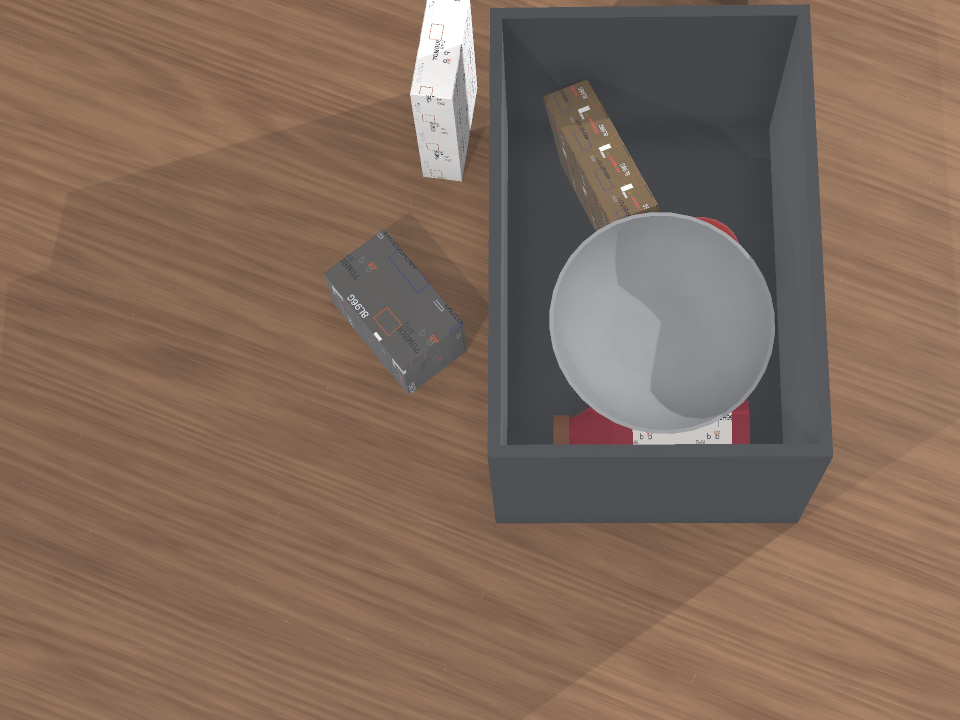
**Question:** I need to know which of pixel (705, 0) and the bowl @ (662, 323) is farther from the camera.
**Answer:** pixel (705, 0)

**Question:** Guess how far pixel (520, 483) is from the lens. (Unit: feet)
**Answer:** roughly 5.0 feet

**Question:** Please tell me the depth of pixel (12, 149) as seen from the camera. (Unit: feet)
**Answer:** roughly 5.9 feet

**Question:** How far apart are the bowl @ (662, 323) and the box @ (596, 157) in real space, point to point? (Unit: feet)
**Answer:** roughly 0.5 feet

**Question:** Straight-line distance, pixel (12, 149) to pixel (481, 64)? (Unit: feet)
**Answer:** roughly 1.5 feet

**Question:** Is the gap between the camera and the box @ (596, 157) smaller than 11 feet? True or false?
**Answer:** true

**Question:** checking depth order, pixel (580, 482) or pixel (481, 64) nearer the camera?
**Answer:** pixel (580, 482)

